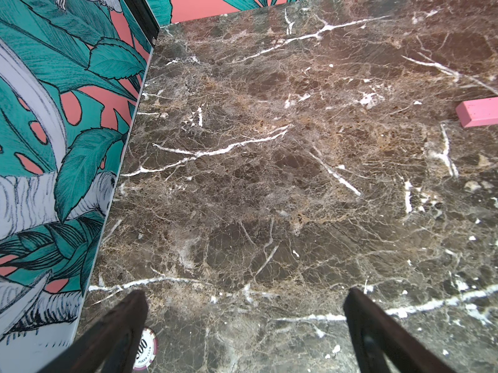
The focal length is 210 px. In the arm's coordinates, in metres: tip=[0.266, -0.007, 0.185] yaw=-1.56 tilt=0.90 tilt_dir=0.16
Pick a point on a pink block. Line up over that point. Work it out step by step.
Pink block: pixel (479, 108)
Spot straight below the gripper: (269, 288)
Gap right in the picture: about 0.273 m
Gap up in the picture: about 0.193 m
Picture right, in the arm's axes = (cos(yaw), sin(yaw)) = (cos(-1.56), sin(-1.56)) = (0.011, -1.000)
Picture up, in the arm's axes = (-sin(yaw), cos(yaw)) = (1.000, 0.011)
Move = gap right * picture right + gap up * picture up = 0.273 * (0.011, -1.000) + 0.193 * (1.000, 0.011) = (0.196, -0.271) m
Target = tip + move = (0.266, -0.007) + (0.196, -0.271) = (0.462, -0.278) m
Length of the move = sqrt(0.196^2 + (-0.271)^2) = 0.334 m
Lined up already (within 0.02 m)? 0.334 >= 0.02, so no
